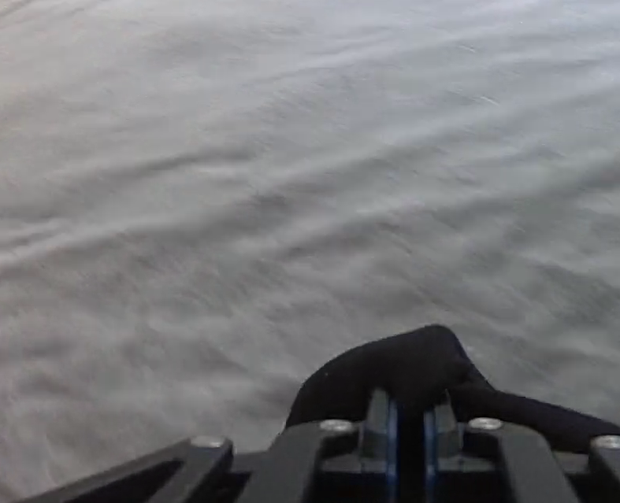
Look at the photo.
need distance the spot at 194,395 to the spot at 209,151
[cm]

Approximately 20.4 centimetres.

Of the spot at 79,185 and the spot at 194,395, which lies nearer to the camera?

The spot at 194,395 is closer.

Depth to the spot at 209,151, please. [cm]

Around 42.5 centimetres.

Pick the farther one: the spot at 232,64 or the spot at 237,264.

It's the spot at 232,64.

Estimate the camera's range to the spot at 445,4. [cm]

Estimated at 61.8 centimetres.

Please report the distance between the lens and the spot at 124,9. [cm]

Depth: 67.5 centimetres.

